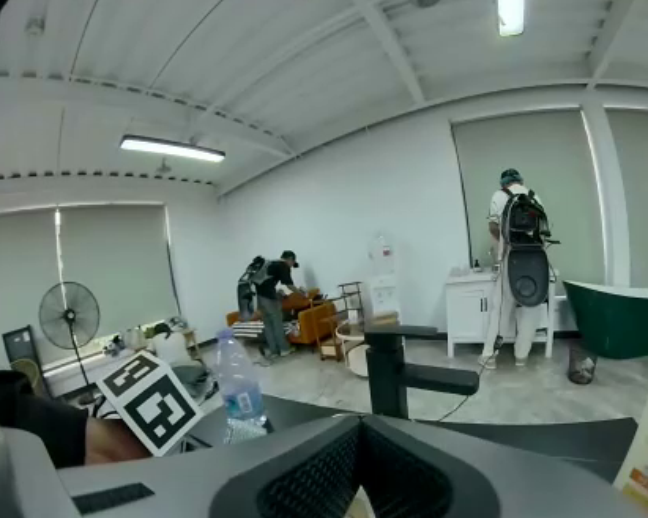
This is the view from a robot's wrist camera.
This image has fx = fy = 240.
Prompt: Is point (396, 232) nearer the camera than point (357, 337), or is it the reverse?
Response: point (357, 337)

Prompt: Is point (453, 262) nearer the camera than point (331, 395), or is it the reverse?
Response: point (331, 395)

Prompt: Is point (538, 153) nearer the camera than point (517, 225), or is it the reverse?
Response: point (517, 225)

